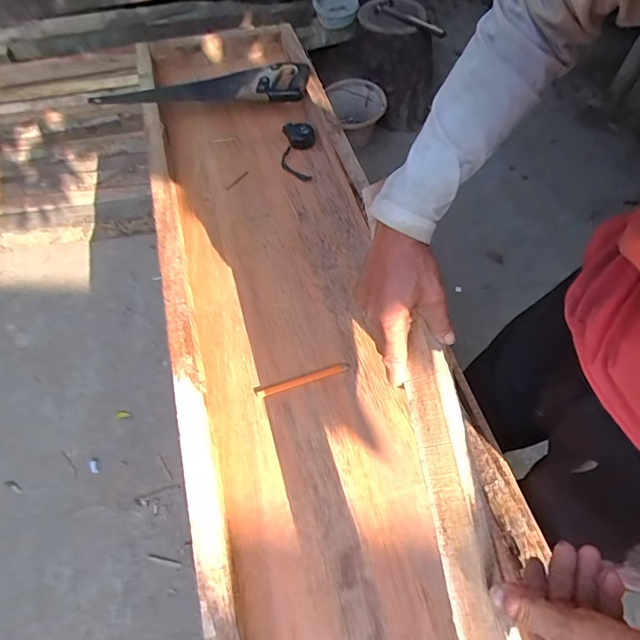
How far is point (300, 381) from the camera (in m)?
0.697
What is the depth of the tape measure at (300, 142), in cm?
98.0
